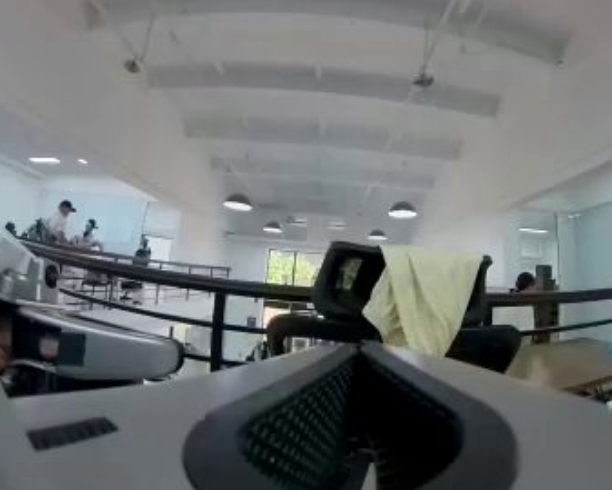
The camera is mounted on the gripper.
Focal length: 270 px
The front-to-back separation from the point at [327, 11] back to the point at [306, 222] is 4.5m.
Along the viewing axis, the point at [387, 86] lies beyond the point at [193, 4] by 0.9m.
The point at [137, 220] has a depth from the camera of 6.1m.
